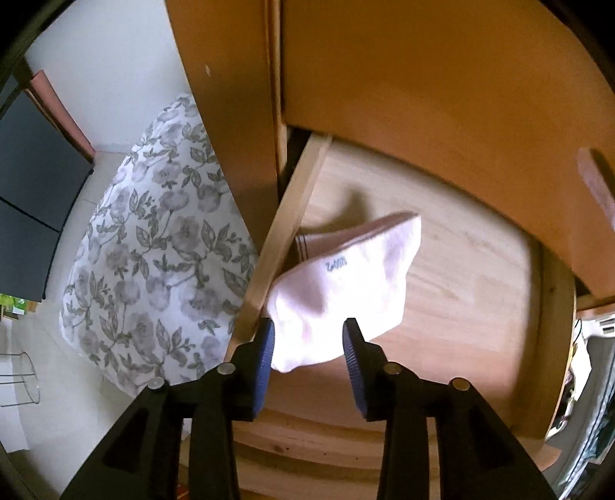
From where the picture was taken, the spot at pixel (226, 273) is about 36 centimetres away.
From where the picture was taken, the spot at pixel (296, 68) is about 7 centimetres away.
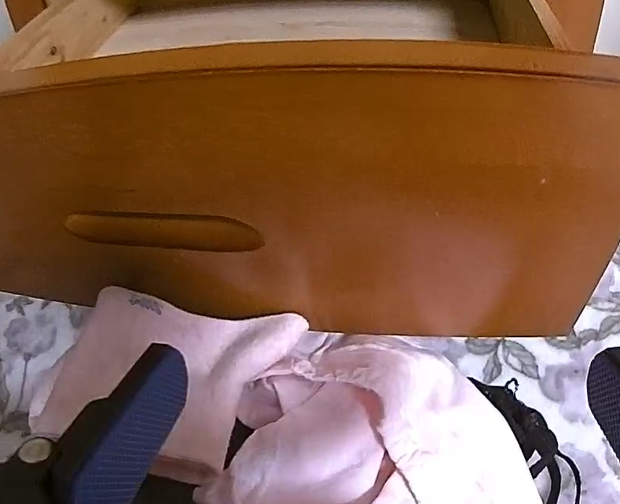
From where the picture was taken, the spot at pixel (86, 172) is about 18 centimetres away.
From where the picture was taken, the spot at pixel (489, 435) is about 21 centimetres away.
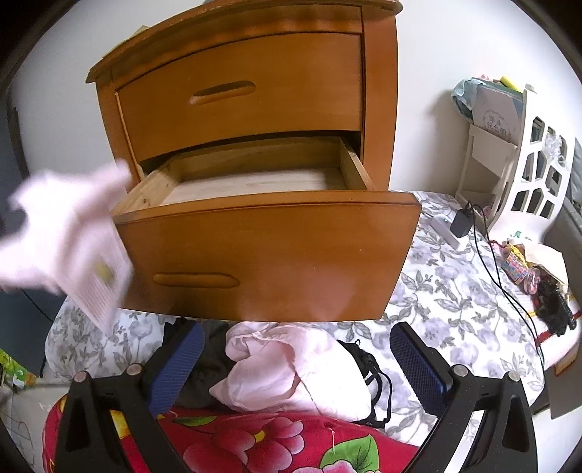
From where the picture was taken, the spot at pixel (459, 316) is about 34 centimetres away.
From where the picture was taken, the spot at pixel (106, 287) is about 12 centimetres away.
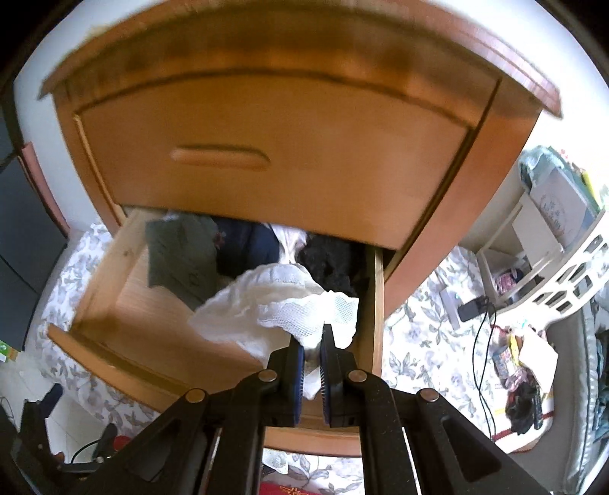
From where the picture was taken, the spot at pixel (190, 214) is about 24 centimetres away.
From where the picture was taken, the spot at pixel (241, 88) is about 12 centimetres away.
